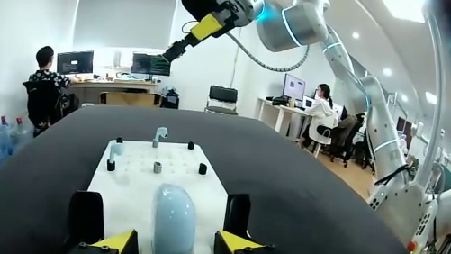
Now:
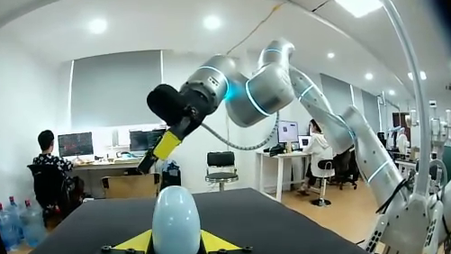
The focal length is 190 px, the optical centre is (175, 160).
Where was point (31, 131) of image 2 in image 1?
[30, 50]
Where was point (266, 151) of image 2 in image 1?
[269, 99]
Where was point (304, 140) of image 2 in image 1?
[308, 102]
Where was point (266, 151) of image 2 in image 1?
[268, 99]
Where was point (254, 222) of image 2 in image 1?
[266, 146]
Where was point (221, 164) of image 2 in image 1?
[223, 99]
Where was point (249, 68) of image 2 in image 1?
hidden
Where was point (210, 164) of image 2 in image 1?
[211, 97]
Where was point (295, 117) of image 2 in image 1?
[305, 77]
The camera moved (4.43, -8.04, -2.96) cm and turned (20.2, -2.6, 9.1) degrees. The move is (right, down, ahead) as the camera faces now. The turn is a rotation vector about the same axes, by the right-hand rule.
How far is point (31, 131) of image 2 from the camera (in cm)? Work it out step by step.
In image 1: (30, 50)
Lens distortion: too large to triangulate
Estimated depth ≈ 208.4 cm
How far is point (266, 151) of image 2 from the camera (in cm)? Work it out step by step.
In image 1: (268, 99)
Lens distortion: too large to triangulate
Estimated depth ≈ 247.3 cm
